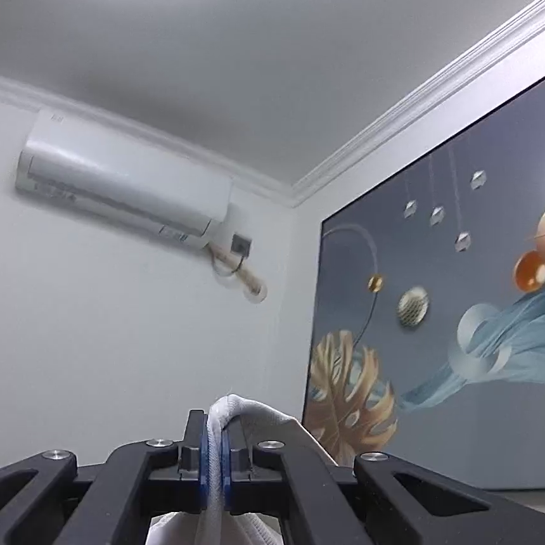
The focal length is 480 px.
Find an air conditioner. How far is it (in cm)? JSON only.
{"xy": [81, 163], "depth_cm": 165.2}
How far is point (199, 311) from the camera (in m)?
1.905
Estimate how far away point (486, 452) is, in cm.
89.1
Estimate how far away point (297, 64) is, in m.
1.492
